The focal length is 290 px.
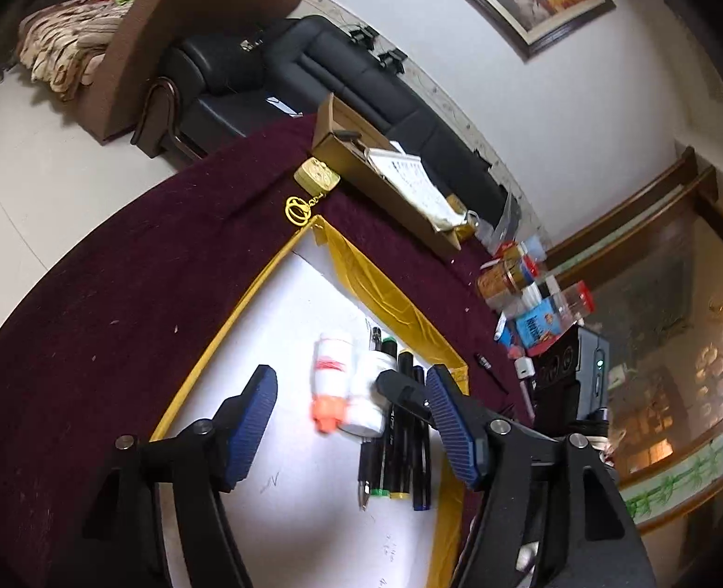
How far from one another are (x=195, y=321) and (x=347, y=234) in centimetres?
20.8

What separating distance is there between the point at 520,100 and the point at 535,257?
1292 mm

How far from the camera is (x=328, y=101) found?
376 mm

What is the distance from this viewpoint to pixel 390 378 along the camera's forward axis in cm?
18.0

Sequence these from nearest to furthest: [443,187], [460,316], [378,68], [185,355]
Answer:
[185,355], [460,316], [378,68], [443,187]

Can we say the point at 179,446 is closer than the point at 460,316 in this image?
Yes

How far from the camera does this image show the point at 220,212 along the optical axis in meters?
0.197

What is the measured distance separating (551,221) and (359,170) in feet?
6.471

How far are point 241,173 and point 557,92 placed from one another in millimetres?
1905

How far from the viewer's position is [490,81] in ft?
3.909

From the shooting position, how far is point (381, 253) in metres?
0.361

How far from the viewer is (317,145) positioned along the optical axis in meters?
0.312

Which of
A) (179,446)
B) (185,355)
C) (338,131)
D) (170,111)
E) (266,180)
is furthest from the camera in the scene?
(170,111)

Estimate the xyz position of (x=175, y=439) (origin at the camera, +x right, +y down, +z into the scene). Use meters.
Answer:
(-0.056, 0.044, 0.065)

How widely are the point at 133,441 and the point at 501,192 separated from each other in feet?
6.149

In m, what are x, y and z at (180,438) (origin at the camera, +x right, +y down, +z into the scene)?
(-0.054, 0.044, 0.066)

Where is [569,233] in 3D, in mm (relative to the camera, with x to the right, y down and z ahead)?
(1574, -453, 1724)

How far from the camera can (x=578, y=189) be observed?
148.2 centimetres

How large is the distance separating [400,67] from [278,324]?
1605 mm

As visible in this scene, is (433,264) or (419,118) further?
(419,118)

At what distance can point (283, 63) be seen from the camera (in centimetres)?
104.3

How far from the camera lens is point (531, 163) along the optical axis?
147.3cm

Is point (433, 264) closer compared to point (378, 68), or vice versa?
point (433, 264)
